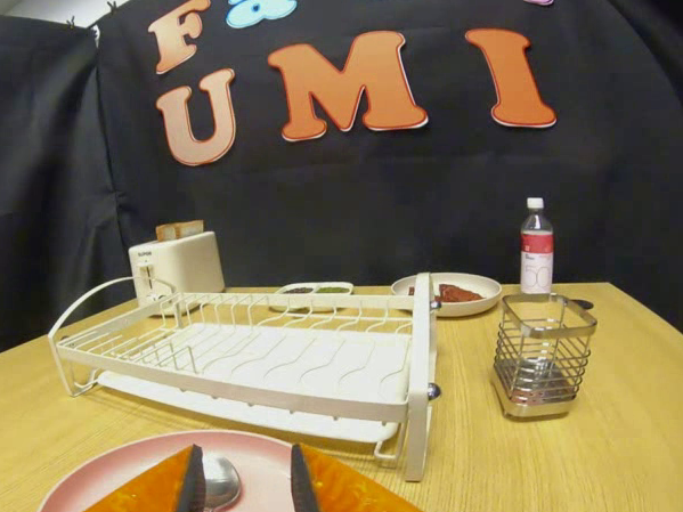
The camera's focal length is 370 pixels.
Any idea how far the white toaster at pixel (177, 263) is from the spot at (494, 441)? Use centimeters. Approx. 58.2 centimeters.
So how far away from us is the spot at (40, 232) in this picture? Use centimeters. Approx. 80.7 centimeters.
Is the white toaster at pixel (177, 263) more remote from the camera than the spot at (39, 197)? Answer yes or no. No.
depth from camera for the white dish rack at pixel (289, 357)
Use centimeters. Approx. 41.6 centimeters.
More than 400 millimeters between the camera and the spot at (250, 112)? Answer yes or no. Yes.
